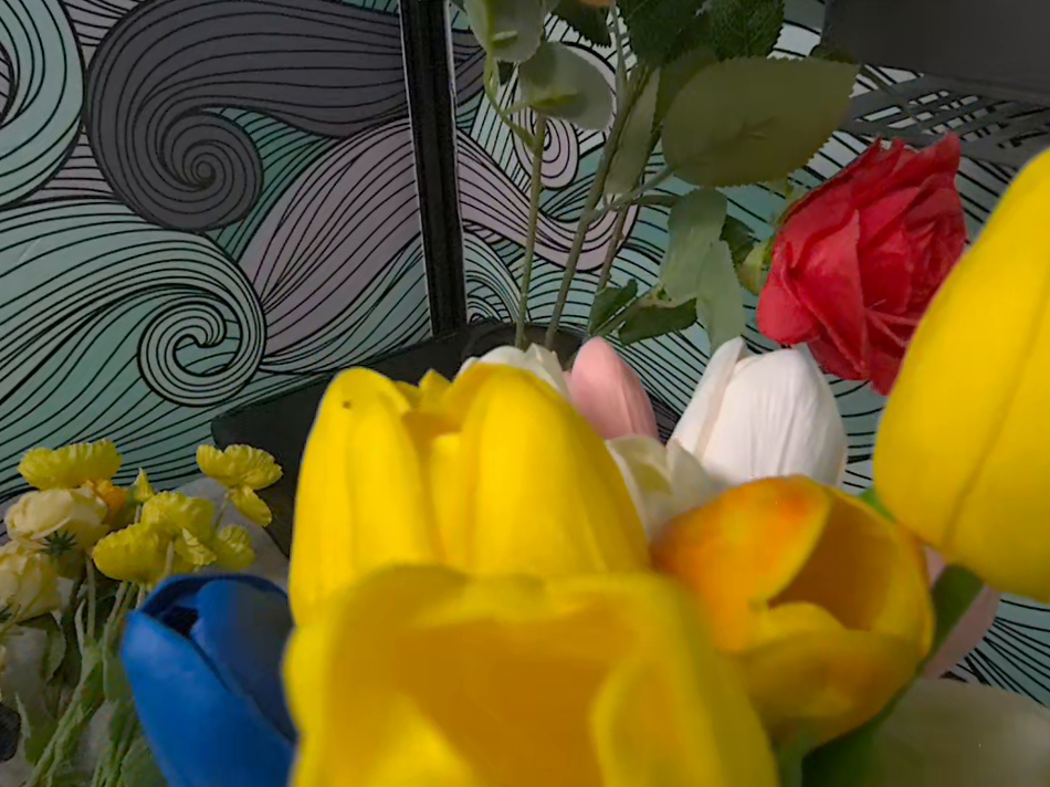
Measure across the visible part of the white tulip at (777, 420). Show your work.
Actual span ≈ 2.9 cm
Edge pixels: (689, 402), (844, 434)
Span in the image = √((844 - 689)² + (434 - 402)²) = 158 px
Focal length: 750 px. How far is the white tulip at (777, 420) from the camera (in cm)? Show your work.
Distance from the camera = focal length × actual span / span in the image = 750 × 2.9 / 158 = 13.8 cm
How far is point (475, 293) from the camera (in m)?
0.787
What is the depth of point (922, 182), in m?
0.225
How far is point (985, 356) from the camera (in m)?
0.079
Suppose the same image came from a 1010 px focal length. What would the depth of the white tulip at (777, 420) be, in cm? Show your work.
Distance from the camera = focal length × actual span / span in the image = 1010 × 2.9 / 158 = 18.5 cm
